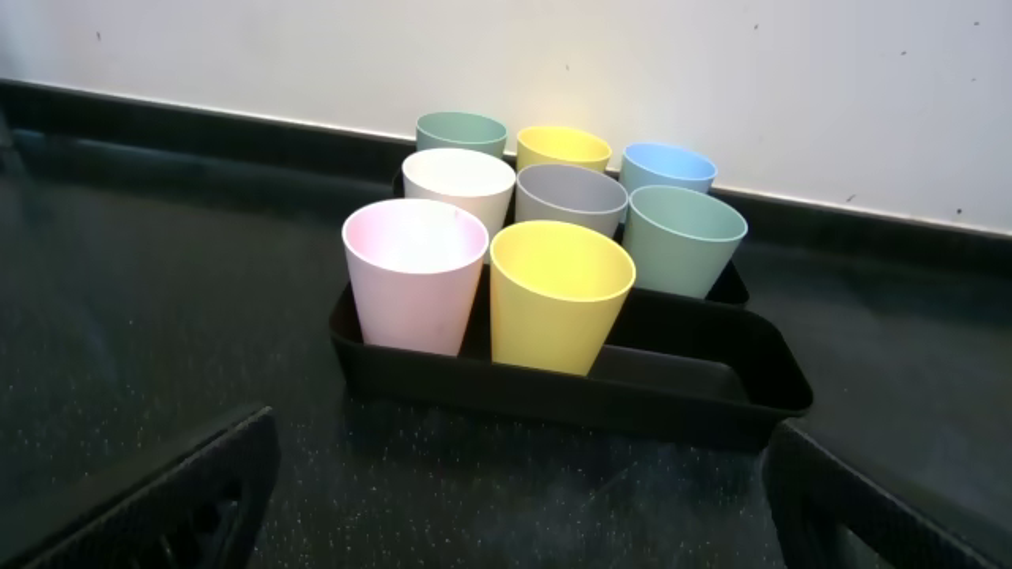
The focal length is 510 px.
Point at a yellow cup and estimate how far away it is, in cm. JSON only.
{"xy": [563, 269], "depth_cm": 29.9}
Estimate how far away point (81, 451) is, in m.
0.24
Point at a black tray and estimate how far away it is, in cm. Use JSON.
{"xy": [693, 380], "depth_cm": 33.2}
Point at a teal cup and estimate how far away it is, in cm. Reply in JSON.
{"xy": [683, 250], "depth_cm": 31.8}
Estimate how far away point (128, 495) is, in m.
0.07
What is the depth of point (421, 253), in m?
0.30
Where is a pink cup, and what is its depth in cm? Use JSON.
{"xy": [416, 239], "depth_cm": 29.8}
